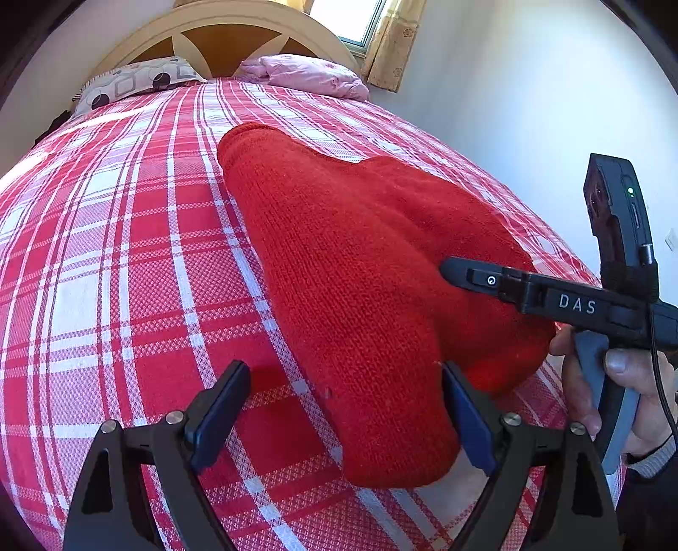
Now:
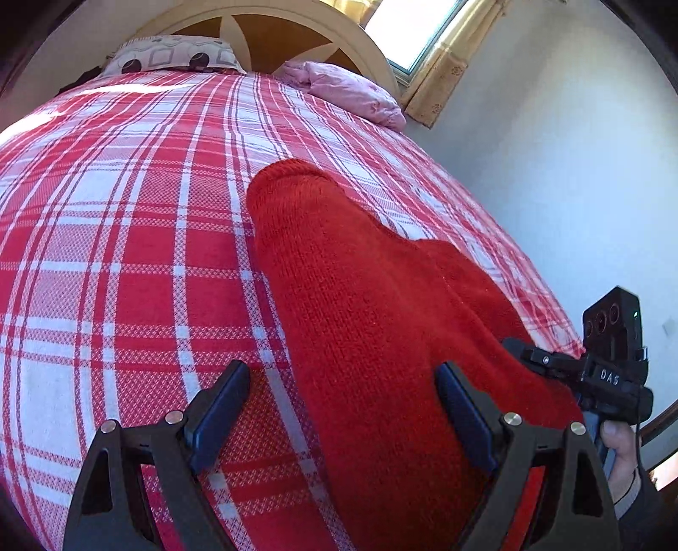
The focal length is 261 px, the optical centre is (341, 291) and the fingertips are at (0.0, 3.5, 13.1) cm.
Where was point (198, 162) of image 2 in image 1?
[178, 152]
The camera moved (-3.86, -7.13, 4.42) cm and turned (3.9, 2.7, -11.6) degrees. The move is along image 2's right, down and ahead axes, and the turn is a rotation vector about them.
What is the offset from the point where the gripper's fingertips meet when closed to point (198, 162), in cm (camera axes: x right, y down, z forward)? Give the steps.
Same point in image 1: (178, 152)
Lens distortion: too large to triangulate
Estimated depth ≈ 19.8 cm
Right of the camera ≈ -13.5 cm
Down from the camera ≈ -12.3 cm
From the fingertips = (right, down, depth) − fingertips = (-13.5, -12.3, 19.8) − (0.0, 3.5, 13.1) = (-13.5, -15.8, 6.7) cm
Between the fingers? no
